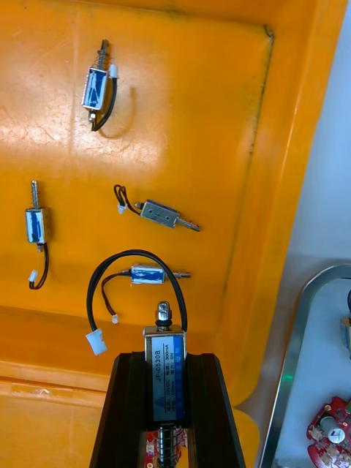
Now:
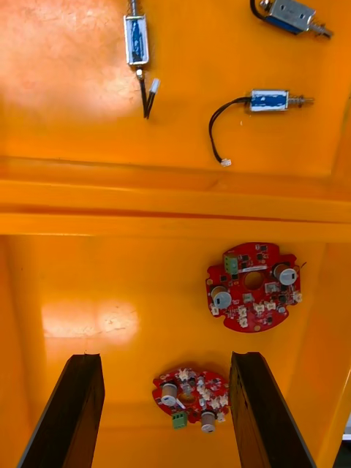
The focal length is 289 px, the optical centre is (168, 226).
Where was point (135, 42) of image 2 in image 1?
[34, 227]
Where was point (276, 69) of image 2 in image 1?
[159, 247]
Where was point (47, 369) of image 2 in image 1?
out of view
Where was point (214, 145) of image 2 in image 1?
[107, 302]
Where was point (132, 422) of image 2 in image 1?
out of view
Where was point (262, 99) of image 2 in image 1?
[141, 274]
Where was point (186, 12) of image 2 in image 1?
[80, 202]
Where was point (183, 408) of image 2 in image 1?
out of view
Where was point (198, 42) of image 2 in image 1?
[91, 224]
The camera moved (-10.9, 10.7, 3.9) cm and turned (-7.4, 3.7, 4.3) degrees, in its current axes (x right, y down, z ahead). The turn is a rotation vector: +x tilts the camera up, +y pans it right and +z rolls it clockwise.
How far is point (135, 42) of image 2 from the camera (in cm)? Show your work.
Match in image 1: (34, 227)
Lens distortion: small
Without the rotation = (34, 227) rotated by (7.4, -3.7, -4.3) degrees = (9, 200)
Parallax in y = 200 − 42 = 158 px
Pixels from centre = 200 − 226 = -26 px
Depth = (focal length × move down − pixels from centre × move ahead) ÷ parallax = (289 × 10.7 − (-26) × 3.9) ÷ 158 = (3092.3 − (-101.4)) ÷ 158 = 3193.7 ÷ 158 = 20.2 cm
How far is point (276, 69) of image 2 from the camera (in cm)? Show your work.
Match in image 1: (159, 247)
Lens distortion: small
Without the rotation = (159, 247) rotated by (7.4, -3.7, -4.3) degrees = (140, 211)
Parallax in y = 211 − 69 = 142 px
Pixels from centre = 211 − 226 = -15 px
Depth = (focal length × move down − pixels from centre × move ahead) ÷ parallax = (289 × 10.7 − (-15) × 3.9) ÷ 142 = (3092.3 − (-58.5)) ÷ 142 = 3150.8 ÷ 142 = 22.2 cm
